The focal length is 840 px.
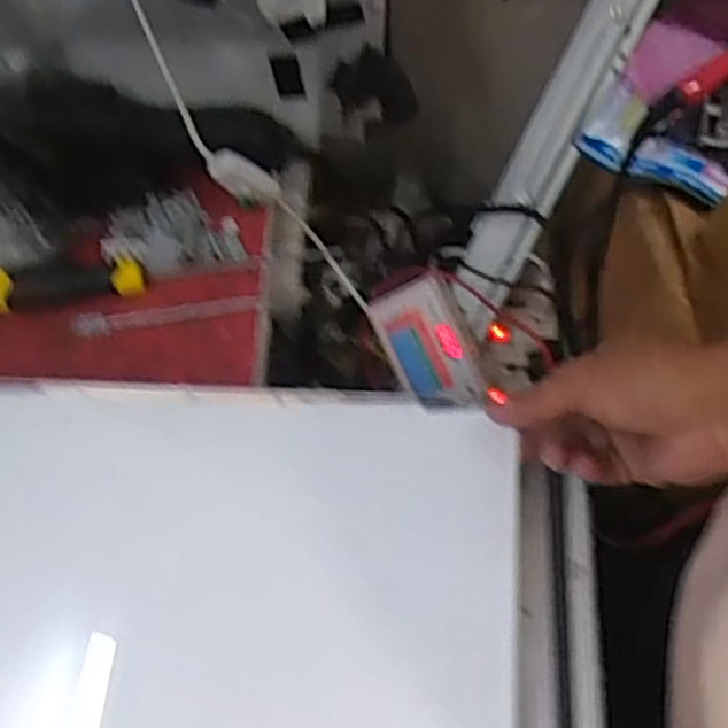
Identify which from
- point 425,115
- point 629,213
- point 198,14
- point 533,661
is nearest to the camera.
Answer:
point 533,661

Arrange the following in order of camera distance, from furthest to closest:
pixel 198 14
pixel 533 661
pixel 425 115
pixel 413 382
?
1. pixel 425 115
2. pixel 413 382
3. pixel 198 14
4. pixel 533 661

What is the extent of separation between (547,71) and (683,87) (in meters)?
0.323

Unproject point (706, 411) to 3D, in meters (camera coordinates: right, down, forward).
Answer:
(0.153, 0.021, 0.382)

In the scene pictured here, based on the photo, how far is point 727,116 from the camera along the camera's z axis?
56.4 cm

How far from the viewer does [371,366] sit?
705 mm

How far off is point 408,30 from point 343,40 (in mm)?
228

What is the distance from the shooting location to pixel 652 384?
394 millimetres

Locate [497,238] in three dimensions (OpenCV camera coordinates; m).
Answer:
(0.103, -0.097, 0.658)

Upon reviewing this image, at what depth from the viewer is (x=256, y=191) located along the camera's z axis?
58.0 cm

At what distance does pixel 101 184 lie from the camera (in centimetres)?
57.1

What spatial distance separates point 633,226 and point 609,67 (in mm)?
122

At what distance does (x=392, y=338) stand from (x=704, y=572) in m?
0.278

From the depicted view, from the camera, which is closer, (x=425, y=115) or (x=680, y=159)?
(x=680, y=159)

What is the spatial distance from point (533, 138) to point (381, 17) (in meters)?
0.166

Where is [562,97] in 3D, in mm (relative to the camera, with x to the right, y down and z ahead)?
(139, -187, 601)

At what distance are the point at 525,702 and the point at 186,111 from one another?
0.402 m

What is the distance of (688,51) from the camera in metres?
0.613

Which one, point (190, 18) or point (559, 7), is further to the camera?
point (559, 7)

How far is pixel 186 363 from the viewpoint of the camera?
22.12 inches

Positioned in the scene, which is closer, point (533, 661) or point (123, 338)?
point (533, 661)

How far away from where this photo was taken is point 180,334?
1.851 ft

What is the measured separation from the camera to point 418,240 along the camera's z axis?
0.695 meters
